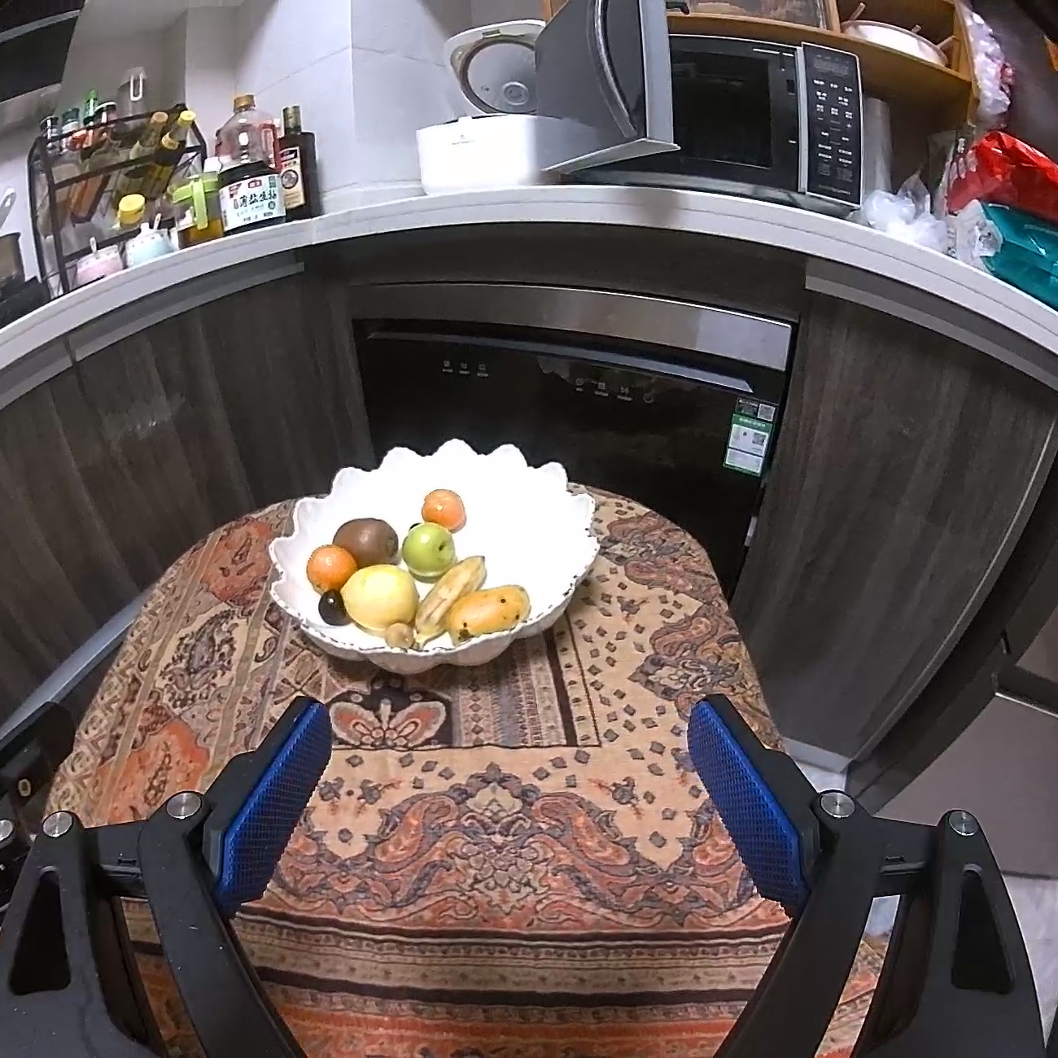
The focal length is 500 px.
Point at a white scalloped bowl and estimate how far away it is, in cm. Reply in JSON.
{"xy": [512, 501], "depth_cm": 50.9}
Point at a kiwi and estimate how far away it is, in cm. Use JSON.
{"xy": [368, 538], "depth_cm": 44.2}
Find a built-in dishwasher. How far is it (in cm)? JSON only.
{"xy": [657, 398], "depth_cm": 52.2}
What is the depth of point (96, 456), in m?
0.43
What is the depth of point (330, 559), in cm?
41.7
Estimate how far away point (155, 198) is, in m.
0.54
